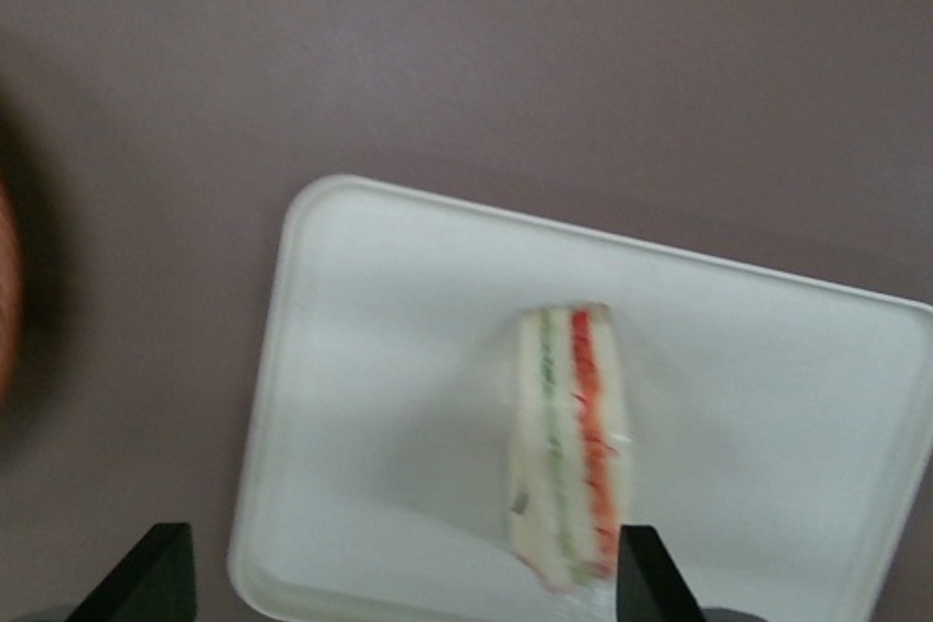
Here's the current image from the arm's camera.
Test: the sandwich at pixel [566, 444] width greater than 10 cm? no
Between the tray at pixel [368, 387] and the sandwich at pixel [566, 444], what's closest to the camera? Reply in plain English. The nearer to the camera, of the tray at pixel [368, 387] and the sandwich at pixel [566, 444], is the sandwich.
